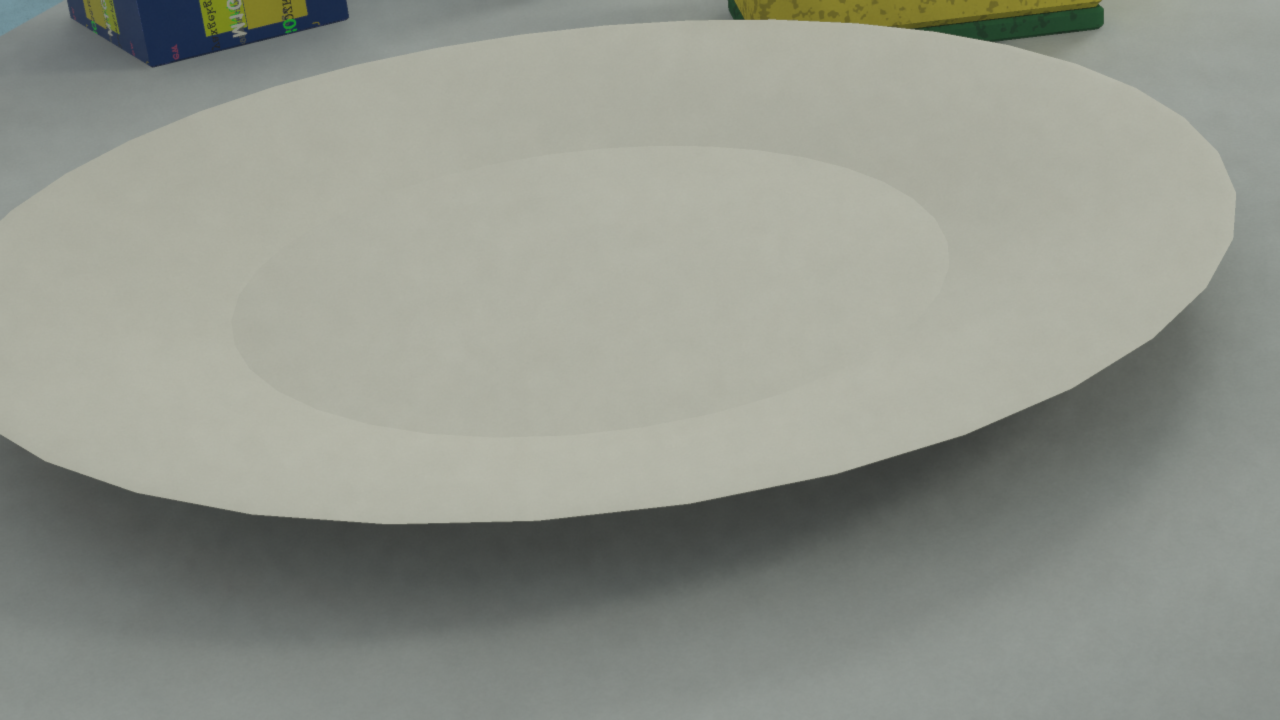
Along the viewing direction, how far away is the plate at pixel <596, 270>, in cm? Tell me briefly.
Somewhere near 40.1 centimetres.
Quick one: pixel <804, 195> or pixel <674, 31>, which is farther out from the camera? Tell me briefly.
Pixel <674, 31> is deeper.
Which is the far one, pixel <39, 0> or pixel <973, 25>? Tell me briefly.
I'd go with pixel <39, 0>.
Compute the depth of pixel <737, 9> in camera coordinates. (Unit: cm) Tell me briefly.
Maybe 55.7 centimetres.
